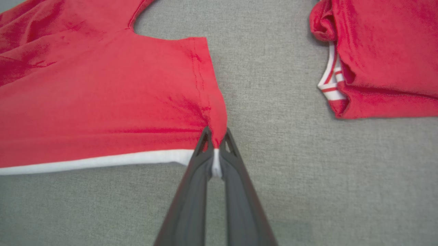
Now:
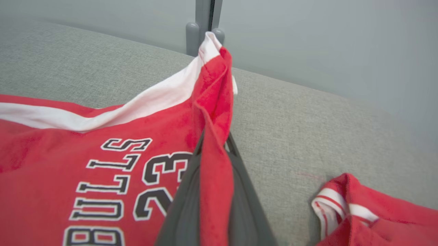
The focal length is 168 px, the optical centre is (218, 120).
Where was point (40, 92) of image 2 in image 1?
out of view
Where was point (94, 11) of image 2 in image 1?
out of view
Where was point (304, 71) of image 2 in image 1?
out of view
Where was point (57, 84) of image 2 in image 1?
out of view
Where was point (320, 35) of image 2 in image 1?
out of view
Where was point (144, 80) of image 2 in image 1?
out of view
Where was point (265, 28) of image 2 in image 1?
out of view
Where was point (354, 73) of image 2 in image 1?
out of view
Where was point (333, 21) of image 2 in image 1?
out of view
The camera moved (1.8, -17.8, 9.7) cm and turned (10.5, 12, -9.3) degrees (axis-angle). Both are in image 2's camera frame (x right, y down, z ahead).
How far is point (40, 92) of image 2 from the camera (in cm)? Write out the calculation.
Match in image 1: out of view, so can't triangulate
Estimated depth: about 17.0 cm
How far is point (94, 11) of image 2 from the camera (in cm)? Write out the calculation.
Match in image 1: out of view, so can't triangulate
Estimated depth: about 44.1 cm
